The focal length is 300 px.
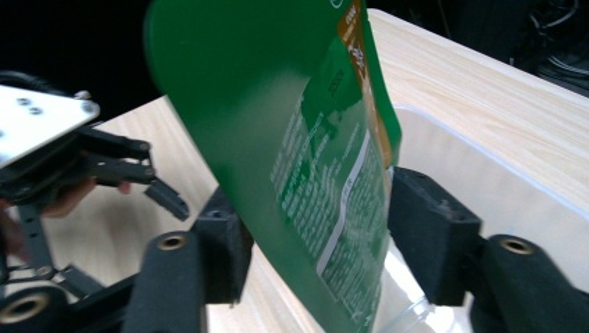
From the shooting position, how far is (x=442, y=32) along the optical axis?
1277mm

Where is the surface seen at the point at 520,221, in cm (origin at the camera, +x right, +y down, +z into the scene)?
(14.2, 3.5, 18.8)

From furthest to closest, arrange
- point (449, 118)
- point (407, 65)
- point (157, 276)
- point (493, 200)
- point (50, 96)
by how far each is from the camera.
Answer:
point (407, 65) → point (449, 118) → point (493, 200) → point (50, 96) → point (157, 276)

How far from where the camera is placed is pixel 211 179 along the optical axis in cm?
32.8

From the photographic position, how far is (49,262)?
18.5 centimetres

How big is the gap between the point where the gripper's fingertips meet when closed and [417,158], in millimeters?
162

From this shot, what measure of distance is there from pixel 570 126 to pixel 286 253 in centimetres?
37.5

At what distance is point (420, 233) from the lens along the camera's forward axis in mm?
84

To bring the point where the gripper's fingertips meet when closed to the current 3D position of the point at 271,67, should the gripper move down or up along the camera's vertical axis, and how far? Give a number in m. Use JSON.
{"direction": "up", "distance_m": 0.027}

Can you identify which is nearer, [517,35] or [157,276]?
[157,276]

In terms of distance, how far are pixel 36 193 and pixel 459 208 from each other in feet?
0.794

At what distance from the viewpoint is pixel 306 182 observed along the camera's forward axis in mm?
79

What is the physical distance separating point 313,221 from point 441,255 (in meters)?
0.033

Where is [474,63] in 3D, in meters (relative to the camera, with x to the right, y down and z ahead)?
(0.240, -0.137, 0.399)

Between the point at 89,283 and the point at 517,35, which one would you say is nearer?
the point at 89,283

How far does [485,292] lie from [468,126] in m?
0.308

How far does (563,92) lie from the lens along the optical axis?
13.51 inches

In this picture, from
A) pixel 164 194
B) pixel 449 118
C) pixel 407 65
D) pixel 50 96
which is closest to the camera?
pixel 50 96

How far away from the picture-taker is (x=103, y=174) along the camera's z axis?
22.5 cm

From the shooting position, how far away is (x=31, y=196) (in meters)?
0.193

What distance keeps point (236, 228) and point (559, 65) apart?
179.5 cm

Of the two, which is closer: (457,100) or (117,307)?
(117,307)

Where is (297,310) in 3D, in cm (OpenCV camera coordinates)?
(0.3, 11.1, 23.1)

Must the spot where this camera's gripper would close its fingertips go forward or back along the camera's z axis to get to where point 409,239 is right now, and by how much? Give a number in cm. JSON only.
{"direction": "back", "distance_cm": 2.3}

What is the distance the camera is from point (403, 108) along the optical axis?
0.229 meters

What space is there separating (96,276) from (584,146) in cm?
47.8

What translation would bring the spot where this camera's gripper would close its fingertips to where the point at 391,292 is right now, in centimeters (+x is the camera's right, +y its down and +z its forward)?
(6.5, 9.0, 11.7)
